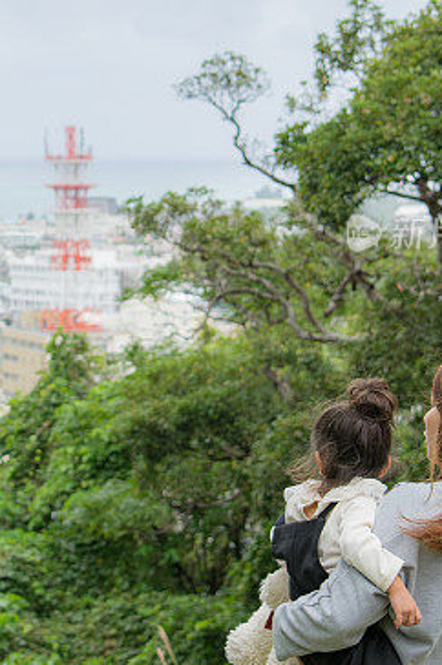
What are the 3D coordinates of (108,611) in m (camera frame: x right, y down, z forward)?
(-1.11, 2.72, 13.32)

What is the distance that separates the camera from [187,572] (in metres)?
13.6

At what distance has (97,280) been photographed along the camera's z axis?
67.2 m

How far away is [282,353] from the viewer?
11.0 m

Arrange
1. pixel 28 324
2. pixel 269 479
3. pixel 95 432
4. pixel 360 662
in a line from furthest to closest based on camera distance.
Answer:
pixel 28 324 → pixel 95 432 → pixel 269 479 → pixel 360 662

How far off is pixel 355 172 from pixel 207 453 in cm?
363

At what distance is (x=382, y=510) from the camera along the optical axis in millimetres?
2066

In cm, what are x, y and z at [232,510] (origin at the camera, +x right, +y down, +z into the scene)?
(10, 162, 1242)

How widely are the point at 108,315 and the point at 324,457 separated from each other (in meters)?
62.1

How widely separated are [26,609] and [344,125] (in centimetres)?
729

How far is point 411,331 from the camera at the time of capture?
9266mm

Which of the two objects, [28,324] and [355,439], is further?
[28,324]

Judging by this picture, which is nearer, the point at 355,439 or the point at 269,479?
the point at 355,439

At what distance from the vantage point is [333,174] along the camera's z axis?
8.70 meters

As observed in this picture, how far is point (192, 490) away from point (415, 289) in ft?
9.93

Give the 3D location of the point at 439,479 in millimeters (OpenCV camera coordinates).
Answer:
(339, 228, 2135)

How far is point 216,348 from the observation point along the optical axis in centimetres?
1219

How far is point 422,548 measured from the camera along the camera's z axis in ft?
6.74

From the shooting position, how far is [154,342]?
591 inches

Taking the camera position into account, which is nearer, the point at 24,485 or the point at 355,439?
the point at 355,439

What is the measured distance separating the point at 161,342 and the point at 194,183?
11.8ft

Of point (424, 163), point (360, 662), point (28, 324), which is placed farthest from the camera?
point (28, 324)

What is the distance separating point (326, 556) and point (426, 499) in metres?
0.20
